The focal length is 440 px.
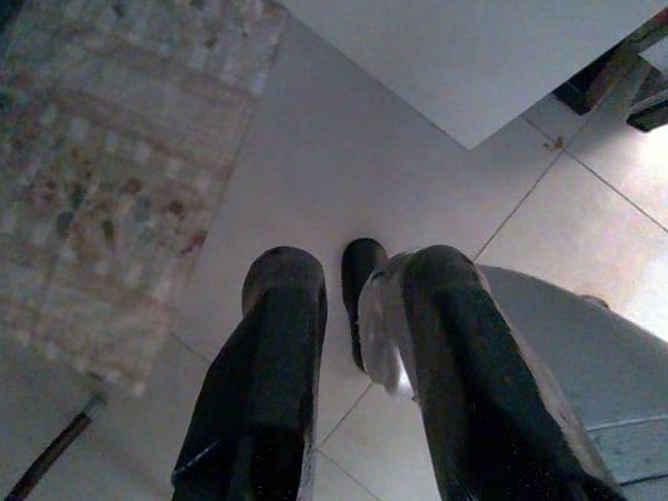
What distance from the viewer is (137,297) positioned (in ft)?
2.103

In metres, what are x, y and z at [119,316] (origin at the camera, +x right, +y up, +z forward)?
(-0.319, -0.098, 0.643)

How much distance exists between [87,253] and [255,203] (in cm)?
26.1

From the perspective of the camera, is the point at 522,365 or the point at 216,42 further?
the point at 216,42

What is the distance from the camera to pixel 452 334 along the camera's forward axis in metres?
0.068

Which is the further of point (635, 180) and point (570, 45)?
point (635, 180)

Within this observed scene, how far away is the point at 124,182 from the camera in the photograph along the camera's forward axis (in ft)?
2.077

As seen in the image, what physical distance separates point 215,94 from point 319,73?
154 mm

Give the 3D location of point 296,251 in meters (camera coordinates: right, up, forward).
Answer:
(-0.009, 0.000, 0.098)

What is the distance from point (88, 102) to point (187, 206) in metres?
0.211

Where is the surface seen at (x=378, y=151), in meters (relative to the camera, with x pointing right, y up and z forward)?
(0.063, 0.142, 0.618)

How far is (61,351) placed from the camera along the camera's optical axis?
2.120 ft

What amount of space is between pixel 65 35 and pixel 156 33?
136 mm

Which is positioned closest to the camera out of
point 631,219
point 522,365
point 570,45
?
point 522,365

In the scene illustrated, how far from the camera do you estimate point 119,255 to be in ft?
2.094

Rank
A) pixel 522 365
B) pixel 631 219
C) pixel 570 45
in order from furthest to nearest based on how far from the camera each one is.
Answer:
pixel 631 219
pixel 570 45
pixel 522 365

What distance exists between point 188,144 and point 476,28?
1.410ft

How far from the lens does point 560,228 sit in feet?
2.023

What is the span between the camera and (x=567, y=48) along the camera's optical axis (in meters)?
0.304

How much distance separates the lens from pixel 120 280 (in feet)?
2.100

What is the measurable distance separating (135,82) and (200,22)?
128 mm

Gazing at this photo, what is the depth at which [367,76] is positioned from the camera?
24.09 inches
